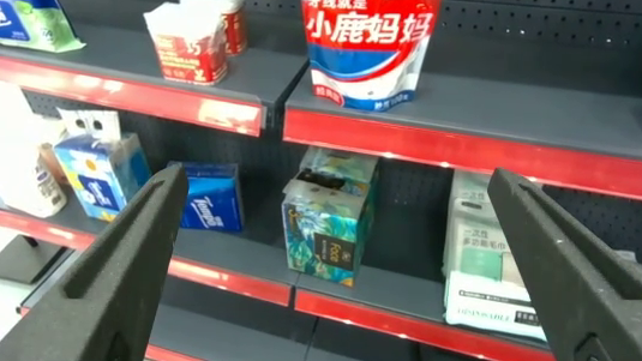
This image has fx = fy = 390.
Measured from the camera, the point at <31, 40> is 547 mm away.
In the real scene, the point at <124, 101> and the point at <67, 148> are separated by 280 mm, point to point.
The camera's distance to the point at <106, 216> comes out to 787 mm.
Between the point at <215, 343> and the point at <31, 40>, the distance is 743 mm.
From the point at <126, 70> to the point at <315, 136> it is 267 mm.
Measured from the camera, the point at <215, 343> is 953 mm away.
